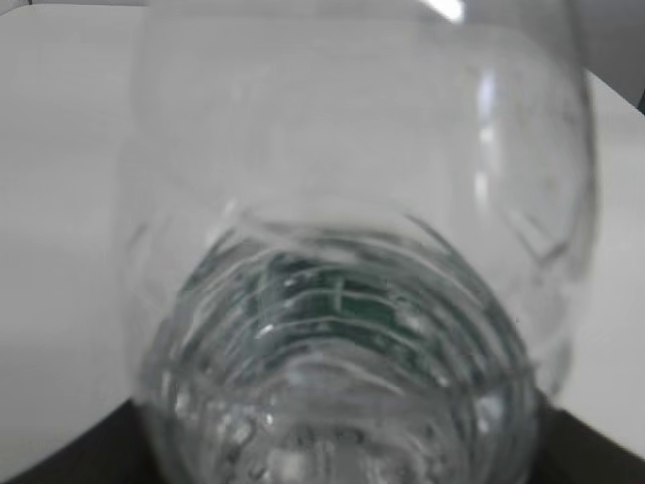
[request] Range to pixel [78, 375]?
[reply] 0.19 metres.
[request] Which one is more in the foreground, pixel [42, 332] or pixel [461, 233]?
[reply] Pixel [42, 332].
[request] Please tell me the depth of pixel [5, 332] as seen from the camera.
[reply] 0.20 metres.
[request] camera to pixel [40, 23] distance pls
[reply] 0.50 metres.
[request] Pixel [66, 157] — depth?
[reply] 0.30 metres.
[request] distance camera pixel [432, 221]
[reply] 0.27 metres.
